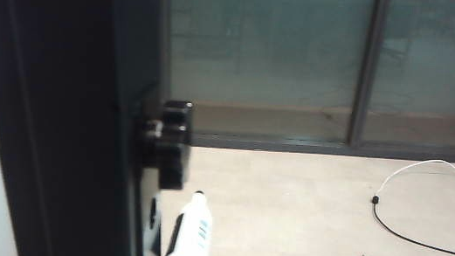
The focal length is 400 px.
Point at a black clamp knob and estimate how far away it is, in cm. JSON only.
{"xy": [168, 134], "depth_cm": 8.8}
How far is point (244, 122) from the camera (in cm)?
212.9
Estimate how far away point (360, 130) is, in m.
2.098
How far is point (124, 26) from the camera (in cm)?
7.1
